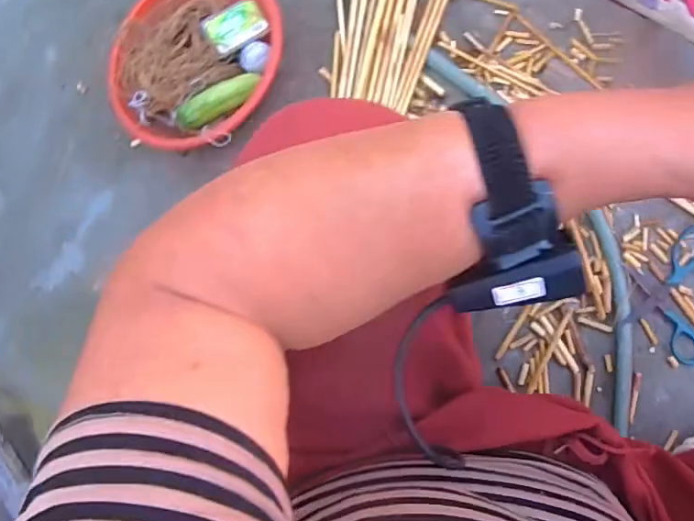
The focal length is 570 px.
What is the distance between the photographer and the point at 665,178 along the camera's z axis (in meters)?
0.207

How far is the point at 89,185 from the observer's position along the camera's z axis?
0.870 m

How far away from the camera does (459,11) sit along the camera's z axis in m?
0.724

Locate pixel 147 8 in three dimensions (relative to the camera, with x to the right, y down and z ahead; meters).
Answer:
(-0.298, -0.367, 0.735)

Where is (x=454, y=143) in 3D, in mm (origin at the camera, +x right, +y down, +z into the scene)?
(43, -47, 221)

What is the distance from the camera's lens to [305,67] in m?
0.767

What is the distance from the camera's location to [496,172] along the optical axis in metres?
0.217

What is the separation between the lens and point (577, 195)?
0.709 ft

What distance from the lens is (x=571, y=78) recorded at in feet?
2.191

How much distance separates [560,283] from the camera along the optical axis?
26.2cm

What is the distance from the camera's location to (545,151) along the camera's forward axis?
0.211 m
